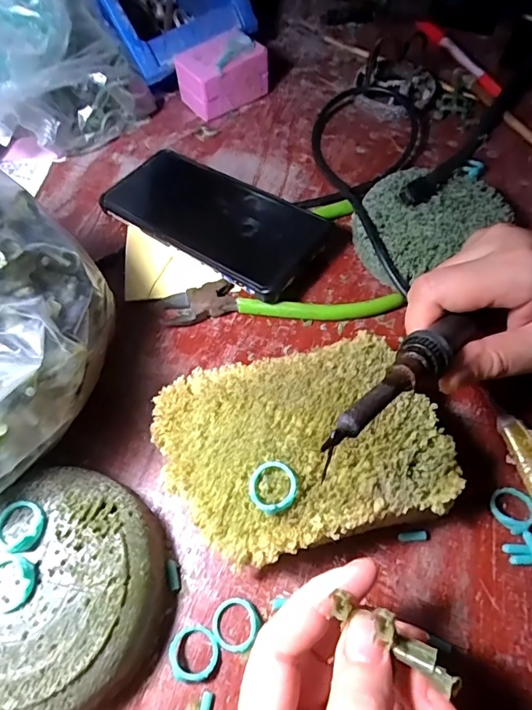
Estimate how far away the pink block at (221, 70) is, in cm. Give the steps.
Endpoints: (180, 93), (267, 52)
True size: about 8.3 cm
Size in the image = sqrt((267 - 180)^2 + (93 - 52)^2) = 96 px
Focal length: about 460 px
Distance = focal length * true size / size in the image = 460 * 8.3 / 96 = 39.8 cm
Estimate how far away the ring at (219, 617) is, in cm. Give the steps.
Endpoints: (237, 597), (237, 653)
True size: about 2.7 cm
Size in the image = 653 - 597 = 56 px
Distance = focal length * true size / size in the image = 460 * 2.7 / 56 = 22.2 cm
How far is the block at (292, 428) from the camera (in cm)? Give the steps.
Endpoints: (165, 486), (436, 405)
True size: about 14.4 cm
Size in the image = sqrt((436 - 165)^2 + (486 - 405)^2) = 283 px
Distance = focal length * true size / size in the image = 460 * 14.4 / 283 = 23.4 cm
